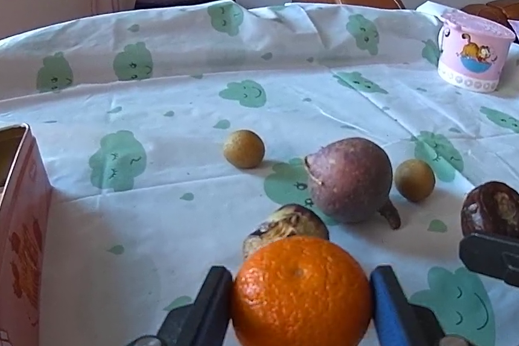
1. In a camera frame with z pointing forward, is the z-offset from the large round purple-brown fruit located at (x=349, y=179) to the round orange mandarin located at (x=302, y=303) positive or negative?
negative
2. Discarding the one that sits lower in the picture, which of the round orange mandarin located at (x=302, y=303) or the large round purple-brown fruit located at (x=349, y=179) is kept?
the large round purple-brown fruit
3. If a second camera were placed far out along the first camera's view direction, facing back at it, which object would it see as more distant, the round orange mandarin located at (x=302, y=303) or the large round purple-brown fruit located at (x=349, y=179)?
the round orange mandarin
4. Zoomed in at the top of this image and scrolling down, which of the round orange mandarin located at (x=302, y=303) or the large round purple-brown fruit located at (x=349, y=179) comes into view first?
the large round purple-brown fruit
